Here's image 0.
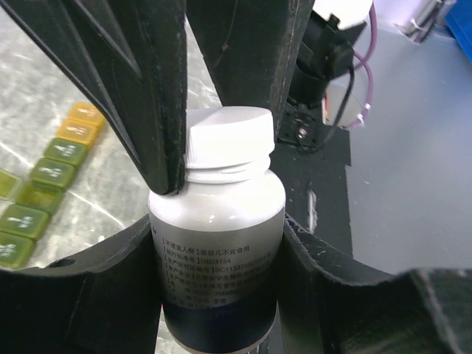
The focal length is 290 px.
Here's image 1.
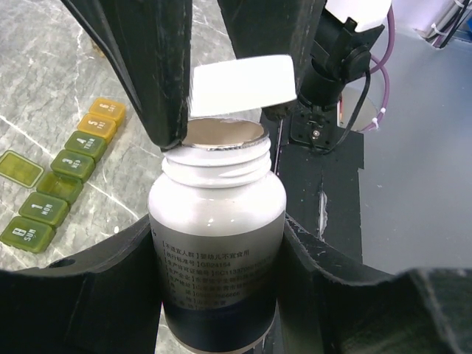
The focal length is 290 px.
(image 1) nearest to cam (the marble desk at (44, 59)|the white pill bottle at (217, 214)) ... The white pill bottle.
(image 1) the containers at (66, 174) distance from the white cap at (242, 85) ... 316 millimetres.
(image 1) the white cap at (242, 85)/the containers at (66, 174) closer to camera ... The white cap.
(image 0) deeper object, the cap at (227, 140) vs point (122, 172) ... Point (122, 172).
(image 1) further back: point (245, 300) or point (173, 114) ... Point (245, 300).
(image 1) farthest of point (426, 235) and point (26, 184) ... Point (426, 235).
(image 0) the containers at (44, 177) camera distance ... 309 millimetres.
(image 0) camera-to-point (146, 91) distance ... 67 millimetres.
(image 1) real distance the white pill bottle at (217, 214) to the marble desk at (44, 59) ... 489 millimetres.
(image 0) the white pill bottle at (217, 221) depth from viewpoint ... 85 millimetres.
